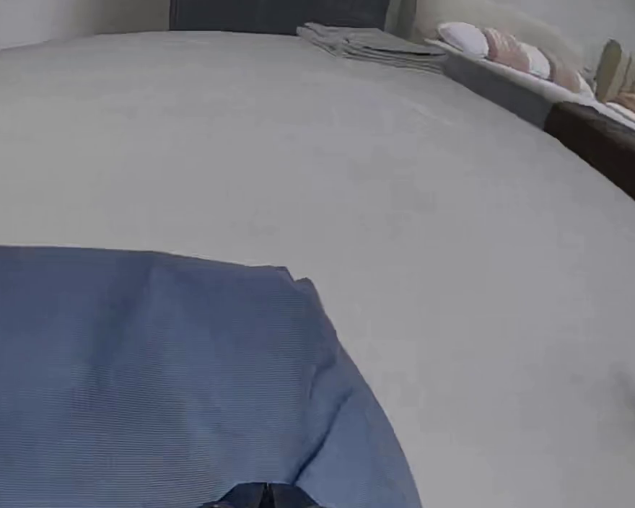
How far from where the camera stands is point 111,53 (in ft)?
2.237

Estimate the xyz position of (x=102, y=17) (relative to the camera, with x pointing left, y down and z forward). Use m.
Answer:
(1.242, -1.498, 2.027)

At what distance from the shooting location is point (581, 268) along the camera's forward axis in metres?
0.298

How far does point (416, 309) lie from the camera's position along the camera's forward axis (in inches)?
8.33

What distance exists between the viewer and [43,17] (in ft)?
6.085

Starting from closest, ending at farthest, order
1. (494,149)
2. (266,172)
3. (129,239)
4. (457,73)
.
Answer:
(129,239) < (266,172) < (494,149) < (457,73)

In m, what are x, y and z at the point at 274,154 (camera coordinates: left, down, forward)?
(0.035, -0.085, 0.340)

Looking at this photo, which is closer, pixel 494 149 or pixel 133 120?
pixel 133 120

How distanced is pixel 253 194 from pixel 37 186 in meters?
0.159

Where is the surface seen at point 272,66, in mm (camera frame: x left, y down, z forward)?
(71, -325, 664)

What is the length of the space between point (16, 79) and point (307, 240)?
621 mm

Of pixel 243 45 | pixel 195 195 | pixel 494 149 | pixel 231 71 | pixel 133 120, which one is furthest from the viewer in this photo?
pixel 243 45

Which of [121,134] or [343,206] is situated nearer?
[343,206]

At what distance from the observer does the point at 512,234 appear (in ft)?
1.021

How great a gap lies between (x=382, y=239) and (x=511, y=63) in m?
2.785

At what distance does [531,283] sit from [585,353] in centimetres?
6.1

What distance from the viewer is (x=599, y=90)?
332.5cm

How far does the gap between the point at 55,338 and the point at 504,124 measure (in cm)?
72.7

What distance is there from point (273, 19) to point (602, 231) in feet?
8.616

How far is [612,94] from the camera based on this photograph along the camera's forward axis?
3.301 metres

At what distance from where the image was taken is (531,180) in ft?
1.444

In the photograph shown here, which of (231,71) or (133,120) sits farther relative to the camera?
(231,71)

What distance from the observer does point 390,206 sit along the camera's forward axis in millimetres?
299
